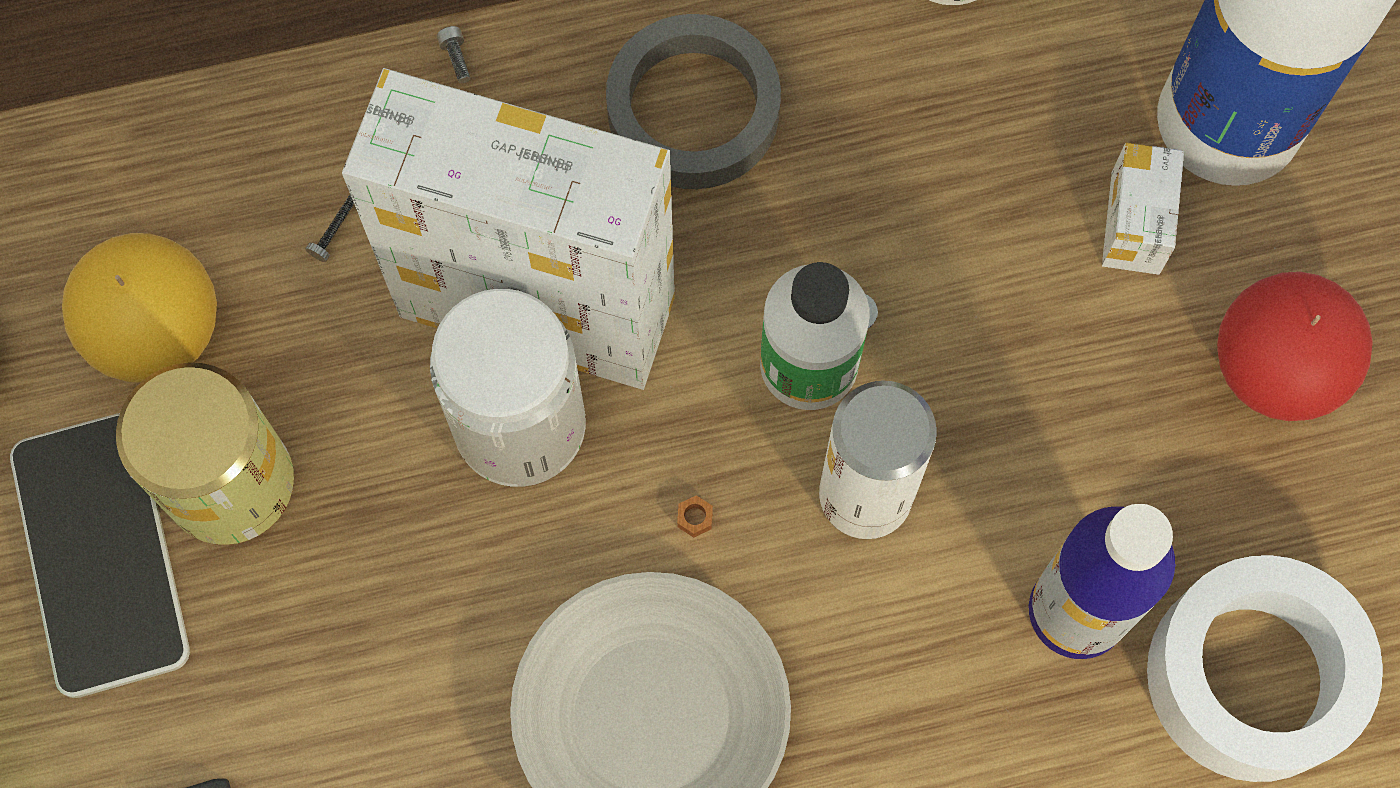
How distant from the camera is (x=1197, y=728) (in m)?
1.11

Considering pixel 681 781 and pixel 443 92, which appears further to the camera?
pixel 681 781

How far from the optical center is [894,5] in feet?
4.25

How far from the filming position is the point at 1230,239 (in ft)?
4.09

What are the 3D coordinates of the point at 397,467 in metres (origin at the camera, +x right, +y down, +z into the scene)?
(-0.172, 0.042, 1.205)

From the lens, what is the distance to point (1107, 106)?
50.13 inches

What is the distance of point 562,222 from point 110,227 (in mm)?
362

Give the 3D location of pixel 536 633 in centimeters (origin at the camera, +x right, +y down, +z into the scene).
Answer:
(-8.9, 13.0, 115.1)

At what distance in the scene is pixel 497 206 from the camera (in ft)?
3.37

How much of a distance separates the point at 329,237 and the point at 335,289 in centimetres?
3.1

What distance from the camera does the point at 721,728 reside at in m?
1.16

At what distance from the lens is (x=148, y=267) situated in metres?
1.16

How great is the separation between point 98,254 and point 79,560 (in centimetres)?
17.1

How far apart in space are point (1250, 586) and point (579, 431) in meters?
0.38

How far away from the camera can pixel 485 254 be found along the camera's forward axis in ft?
3.54

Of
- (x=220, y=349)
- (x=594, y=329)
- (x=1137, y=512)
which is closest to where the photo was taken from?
(x=1137, y=512)

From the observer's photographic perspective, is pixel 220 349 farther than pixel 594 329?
Yes
